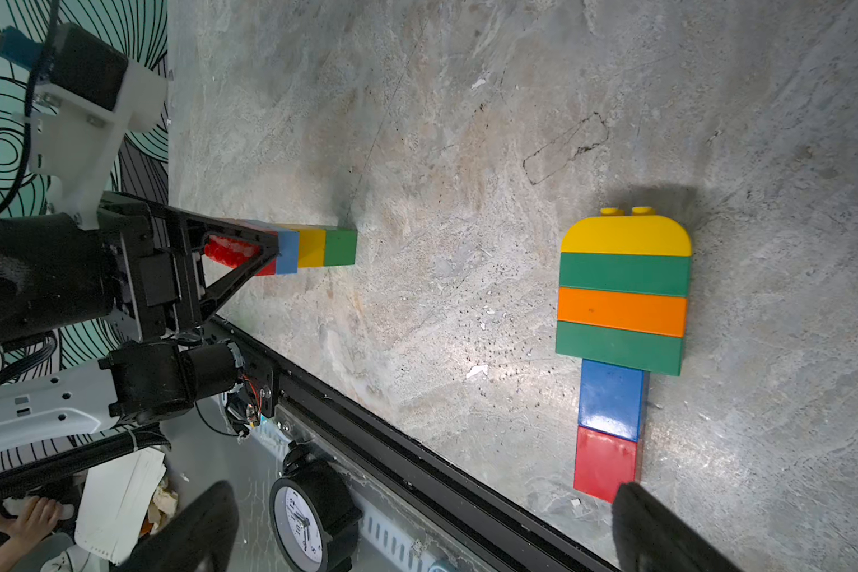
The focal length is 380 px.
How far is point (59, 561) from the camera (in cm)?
98.2
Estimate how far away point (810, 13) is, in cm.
17.7
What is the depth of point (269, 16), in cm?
42.8
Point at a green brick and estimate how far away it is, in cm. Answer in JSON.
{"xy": [620, 347], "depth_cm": 20.9}
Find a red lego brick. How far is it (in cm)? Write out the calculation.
Position in the image: (606, 457)
Edges: (595, 497), (613, 436)
Size in the image = √((613 - 595)² + (497 - 436)²) = 64 px
True size ≈ 3.8 cm
Depth = focal length × true size / size in the image = 380 × 3.8 / 64 = 22.6 cm
